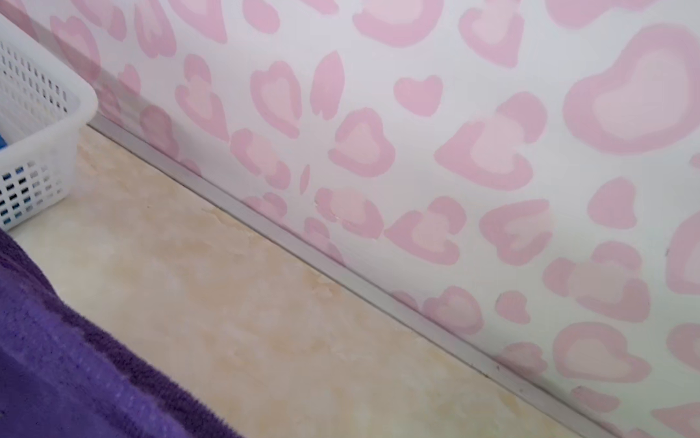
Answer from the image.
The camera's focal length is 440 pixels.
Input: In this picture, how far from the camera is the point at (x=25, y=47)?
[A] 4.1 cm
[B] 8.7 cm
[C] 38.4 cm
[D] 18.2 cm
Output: [C]
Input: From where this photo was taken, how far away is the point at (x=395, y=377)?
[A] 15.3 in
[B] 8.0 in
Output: [A]
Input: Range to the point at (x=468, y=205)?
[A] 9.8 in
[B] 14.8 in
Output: [B]
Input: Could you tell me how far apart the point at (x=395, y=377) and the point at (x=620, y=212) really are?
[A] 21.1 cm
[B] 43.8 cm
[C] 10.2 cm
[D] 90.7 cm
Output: [A]
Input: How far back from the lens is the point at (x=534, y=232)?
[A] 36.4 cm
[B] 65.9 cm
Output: [A]
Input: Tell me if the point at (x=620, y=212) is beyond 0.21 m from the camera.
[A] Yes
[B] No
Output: [A]
